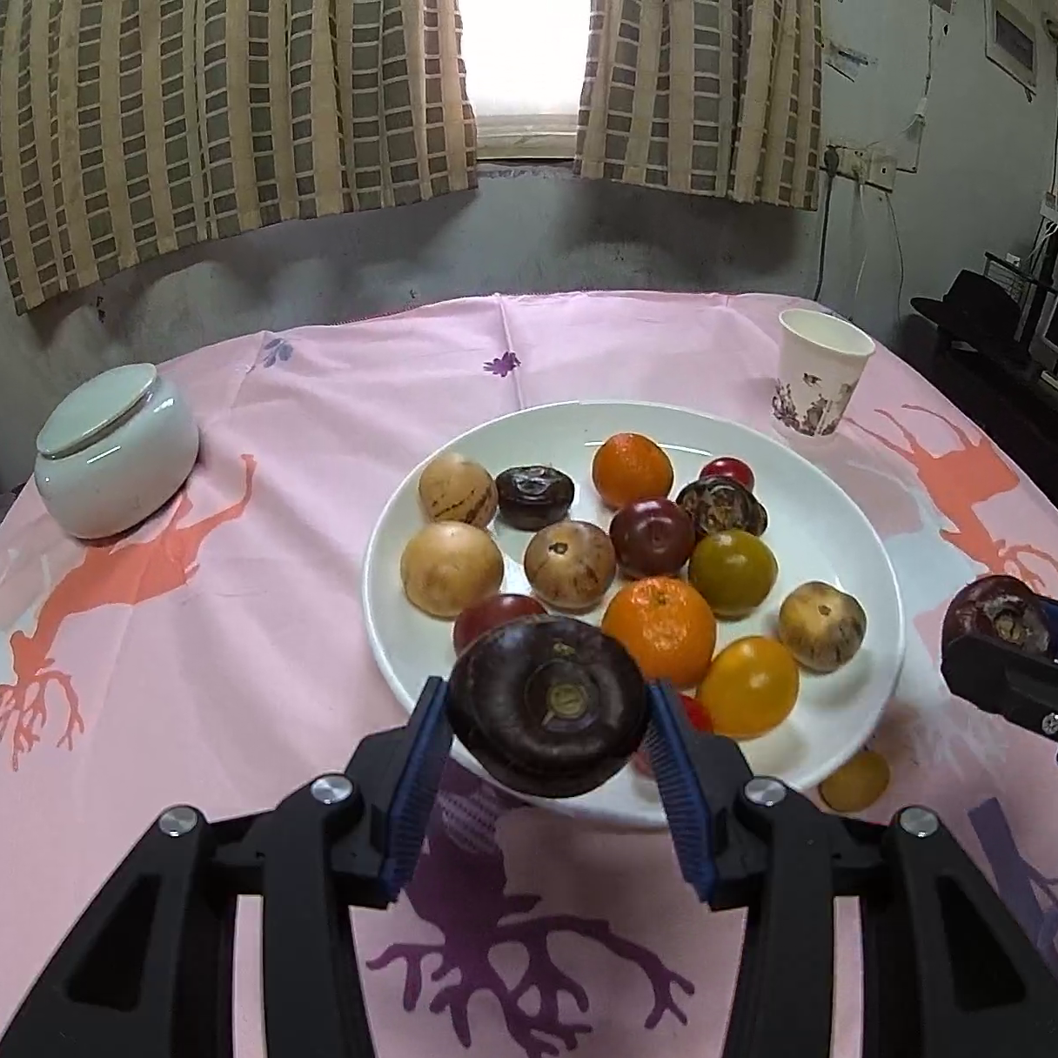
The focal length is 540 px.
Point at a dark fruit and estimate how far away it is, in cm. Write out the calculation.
Pixel: (548, 700)
Endpoints: (484, 634), (615, 773)
Size in the image = sqrt((615 - 484)^2 + (773 - 634)^2) = 191 px
Physical size ≈ 4.0 cm
Distance from the camera = focal length * physical size / size in the image = 540 * 4.0 / 191 = 11.3 cm
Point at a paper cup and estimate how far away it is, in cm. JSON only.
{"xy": [824, 355], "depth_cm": 29.6}
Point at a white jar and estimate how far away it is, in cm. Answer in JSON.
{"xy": [118, 445], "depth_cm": 25.7}
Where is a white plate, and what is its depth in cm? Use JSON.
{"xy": [819, 536], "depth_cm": 27.1}
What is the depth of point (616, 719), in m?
0.104
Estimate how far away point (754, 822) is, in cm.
7.0
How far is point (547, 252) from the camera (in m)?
0.874
